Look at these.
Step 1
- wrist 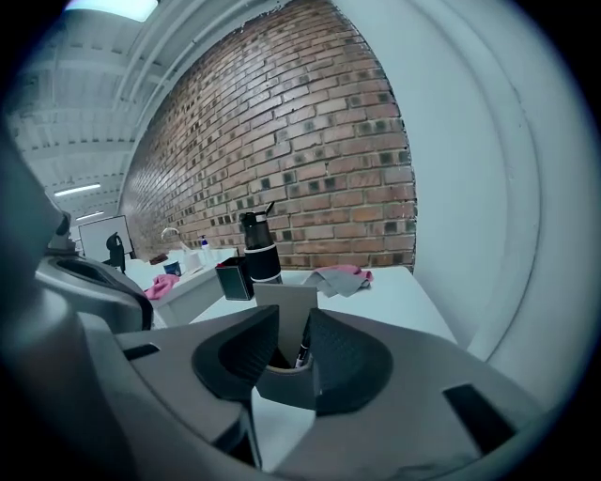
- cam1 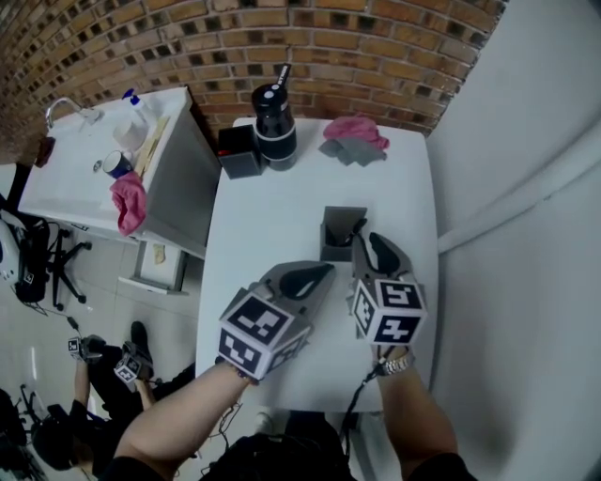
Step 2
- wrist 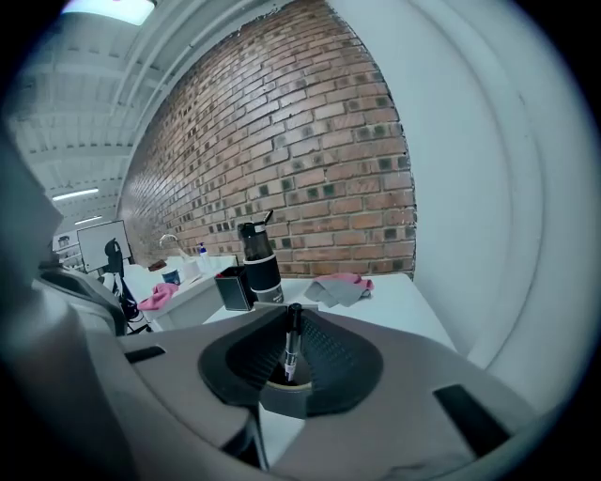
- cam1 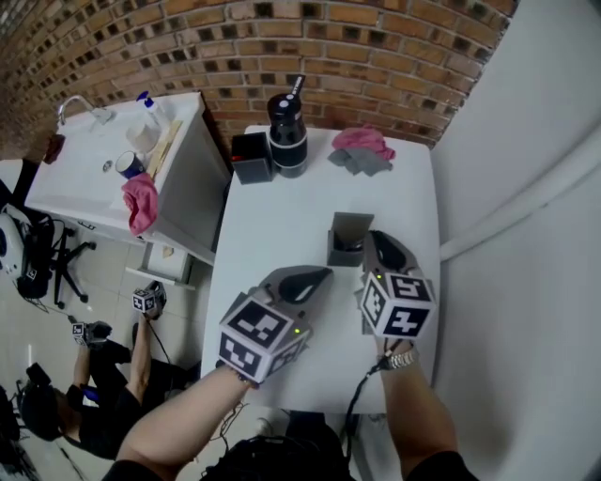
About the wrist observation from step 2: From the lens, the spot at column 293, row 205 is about 567mm away.
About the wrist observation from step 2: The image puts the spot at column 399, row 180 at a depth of 409mm.
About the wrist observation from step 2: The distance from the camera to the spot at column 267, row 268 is 365mm.
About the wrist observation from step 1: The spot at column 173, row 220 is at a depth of 993mm.
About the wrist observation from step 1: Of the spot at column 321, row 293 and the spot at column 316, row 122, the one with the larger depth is the spot at column 316, row 122.
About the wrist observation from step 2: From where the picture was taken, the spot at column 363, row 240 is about 503mm away.
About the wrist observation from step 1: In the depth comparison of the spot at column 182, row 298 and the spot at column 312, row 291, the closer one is the spot at column 312, row 291.
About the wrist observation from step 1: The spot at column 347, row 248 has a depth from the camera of 543mm.
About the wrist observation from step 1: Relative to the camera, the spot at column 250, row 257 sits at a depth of 369mm.
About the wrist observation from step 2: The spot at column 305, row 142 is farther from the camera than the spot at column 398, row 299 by 170mm.
